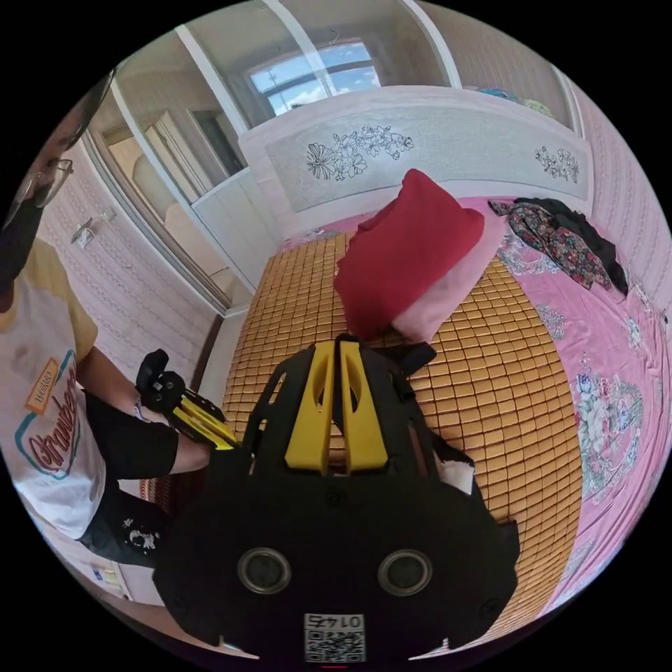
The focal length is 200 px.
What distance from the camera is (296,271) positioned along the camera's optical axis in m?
0.65

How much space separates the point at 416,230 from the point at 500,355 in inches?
11.25

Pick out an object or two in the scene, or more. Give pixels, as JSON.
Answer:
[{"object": "floral garment", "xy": [560, 244]}, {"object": "white headboard", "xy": [420, 154]}]

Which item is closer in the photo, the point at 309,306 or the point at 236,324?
the point at 309,306

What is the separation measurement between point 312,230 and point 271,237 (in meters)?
0.33

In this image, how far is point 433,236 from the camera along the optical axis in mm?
279

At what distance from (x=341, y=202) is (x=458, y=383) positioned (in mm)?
766

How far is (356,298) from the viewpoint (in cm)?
40.2

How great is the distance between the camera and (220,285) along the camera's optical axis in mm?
1521

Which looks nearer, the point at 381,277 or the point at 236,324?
the point at 381,277

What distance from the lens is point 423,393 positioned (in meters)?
0.33

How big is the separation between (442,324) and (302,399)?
1.261ft

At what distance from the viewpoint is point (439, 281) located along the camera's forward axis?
31.5 centimetres

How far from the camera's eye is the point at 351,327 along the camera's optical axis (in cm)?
41.6

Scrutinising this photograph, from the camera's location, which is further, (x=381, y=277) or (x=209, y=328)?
(x=209, y=328)

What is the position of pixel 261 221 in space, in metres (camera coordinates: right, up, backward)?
(-0.406, 0.648, -0.886)

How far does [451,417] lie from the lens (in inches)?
11.40

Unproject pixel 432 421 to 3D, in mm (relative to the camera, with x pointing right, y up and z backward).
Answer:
(162, -133, -297)
